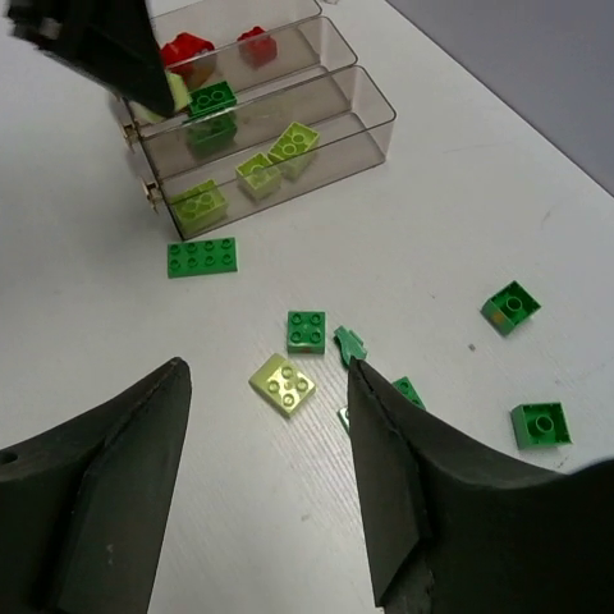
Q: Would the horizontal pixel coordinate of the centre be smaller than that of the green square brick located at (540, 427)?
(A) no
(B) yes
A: B
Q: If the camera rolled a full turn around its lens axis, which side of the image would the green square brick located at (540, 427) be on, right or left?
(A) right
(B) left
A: A
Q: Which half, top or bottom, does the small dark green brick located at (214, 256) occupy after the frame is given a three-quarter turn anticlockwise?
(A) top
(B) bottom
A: A
